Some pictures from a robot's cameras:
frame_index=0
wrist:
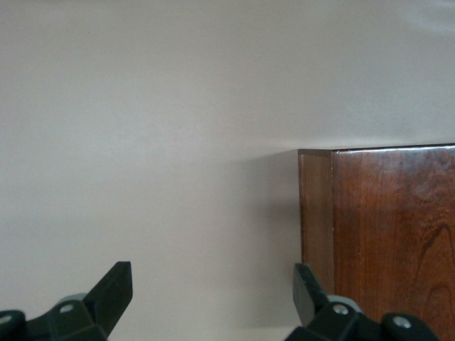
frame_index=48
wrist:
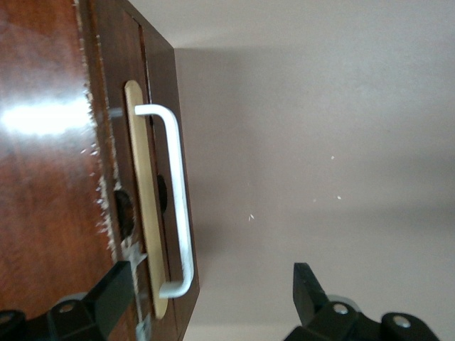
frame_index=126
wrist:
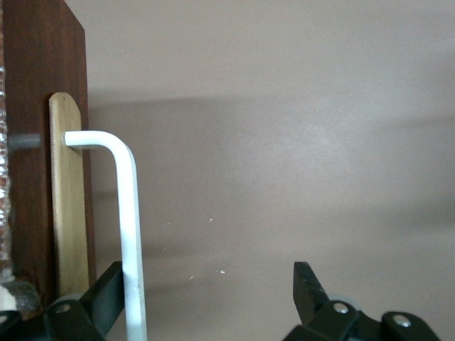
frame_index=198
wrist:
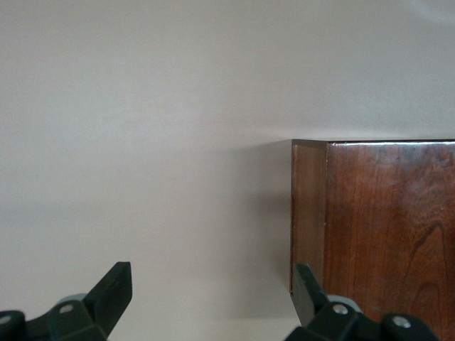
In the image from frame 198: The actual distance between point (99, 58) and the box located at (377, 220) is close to 584 mm.
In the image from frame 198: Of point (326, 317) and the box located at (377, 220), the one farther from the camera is the box located at (377, 220).
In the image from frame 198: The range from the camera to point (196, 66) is 558 mm.
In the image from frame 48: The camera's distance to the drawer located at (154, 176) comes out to 252 mm.
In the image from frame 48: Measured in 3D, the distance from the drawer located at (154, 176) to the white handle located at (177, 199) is 40 mm.
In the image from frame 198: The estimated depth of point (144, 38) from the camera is 550 mm.
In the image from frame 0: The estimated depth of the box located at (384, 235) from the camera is 394 mm.
